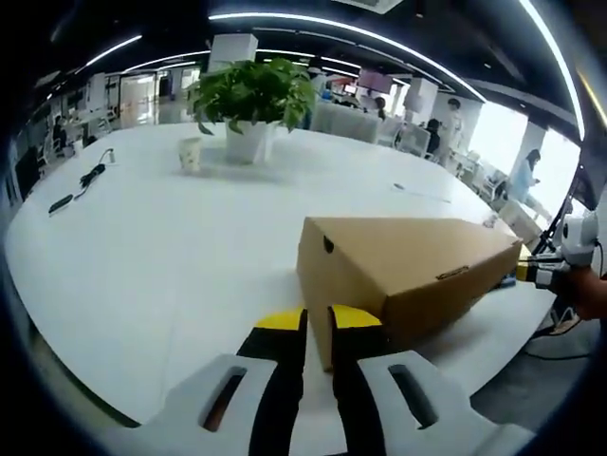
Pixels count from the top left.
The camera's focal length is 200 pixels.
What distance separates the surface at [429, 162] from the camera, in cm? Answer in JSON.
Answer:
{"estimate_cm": 113.2}
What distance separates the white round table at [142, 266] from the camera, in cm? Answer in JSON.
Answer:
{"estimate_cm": 21.2}
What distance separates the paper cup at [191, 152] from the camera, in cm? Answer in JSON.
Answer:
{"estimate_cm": 41.0}
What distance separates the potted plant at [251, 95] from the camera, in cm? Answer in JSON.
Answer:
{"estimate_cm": 39.1}
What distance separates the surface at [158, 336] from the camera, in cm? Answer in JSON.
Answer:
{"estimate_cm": 14.9}
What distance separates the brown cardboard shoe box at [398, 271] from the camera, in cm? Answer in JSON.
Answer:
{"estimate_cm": 11.9}
